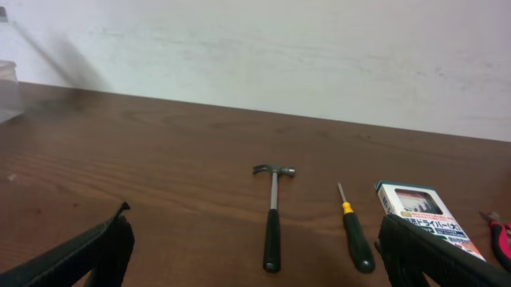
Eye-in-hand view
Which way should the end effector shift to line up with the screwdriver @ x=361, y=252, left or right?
right
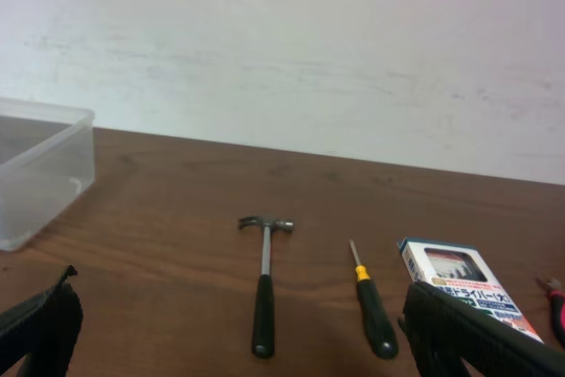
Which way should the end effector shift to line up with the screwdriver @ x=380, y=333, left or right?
right
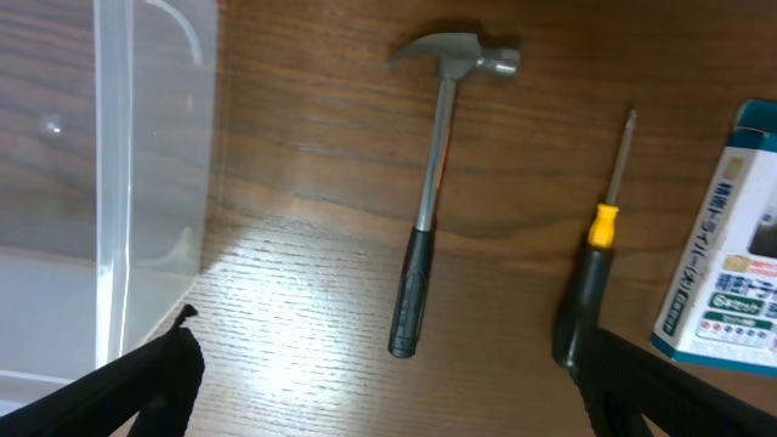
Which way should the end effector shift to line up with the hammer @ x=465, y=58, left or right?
right
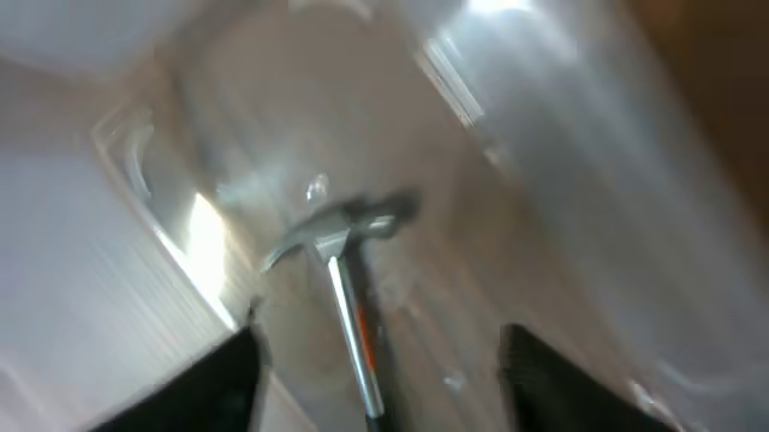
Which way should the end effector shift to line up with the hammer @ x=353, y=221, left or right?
left
